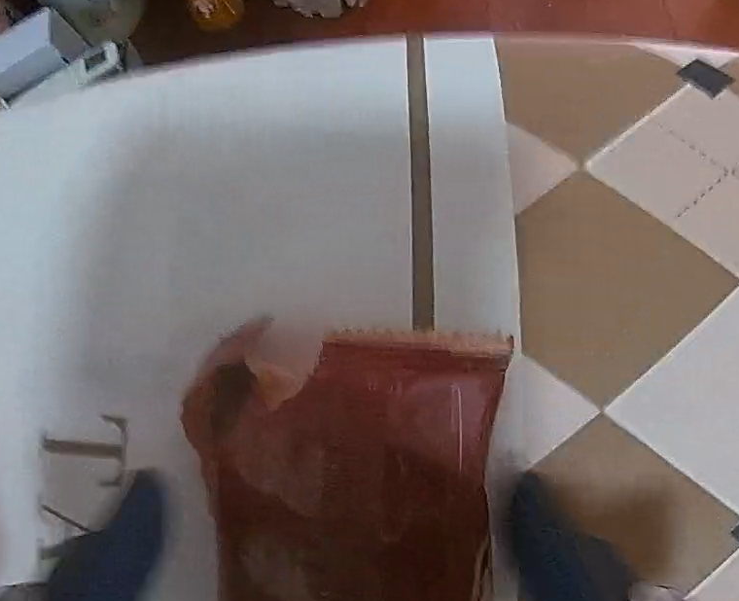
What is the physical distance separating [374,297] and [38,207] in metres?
0.110

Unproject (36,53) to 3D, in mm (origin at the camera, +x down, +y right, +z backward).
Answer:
(-309, -401, -611)

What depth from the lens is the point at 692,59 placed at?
144mm

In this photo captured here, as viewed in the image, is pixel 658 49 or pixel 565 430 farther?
pixel 658 49

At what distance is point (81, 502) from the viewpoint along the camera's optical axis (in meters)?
0.138

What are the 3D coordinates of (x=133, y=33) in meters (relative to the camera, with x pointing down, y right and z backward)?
(-0.377, -0.323, -0.737)

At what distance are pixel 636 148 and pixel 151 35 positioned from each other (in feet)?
2.514

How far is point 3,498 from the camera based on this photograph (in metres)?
0.141

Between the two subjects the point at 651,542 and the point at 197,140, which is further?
the point at 197,140

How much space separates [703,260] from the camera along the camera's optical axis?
130 millimetres

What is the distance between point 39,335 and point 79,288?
0.018m

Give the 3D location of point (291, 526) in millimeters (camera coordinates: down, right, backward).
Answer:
(43, -15, -109)

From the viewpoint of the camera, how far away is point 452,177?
145mm

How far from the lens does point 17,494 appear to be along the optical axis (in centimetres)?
14.1

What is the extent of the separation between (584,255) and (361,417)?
66 mm

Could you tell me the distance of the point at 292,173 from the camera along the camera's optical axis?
153mm

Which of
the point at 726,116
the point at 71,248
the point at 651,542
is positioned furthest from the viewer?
the point at 71,248

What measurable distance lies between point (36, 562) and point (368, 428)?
105 millimetres

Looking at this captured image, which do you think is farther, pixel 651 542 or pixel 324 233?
pixel 324 233

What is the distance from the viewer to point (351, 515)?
10.8 centimetres

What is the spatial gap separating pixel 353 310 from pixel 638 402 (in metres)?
0.069

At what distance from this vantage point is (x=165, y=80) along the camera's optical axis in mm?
170

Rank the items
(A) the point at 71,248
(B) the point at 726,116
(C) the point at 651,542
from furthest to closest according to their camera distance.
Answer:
(A) the point at 71,248, (B) the point at 726,116, (C) the point at 651,542
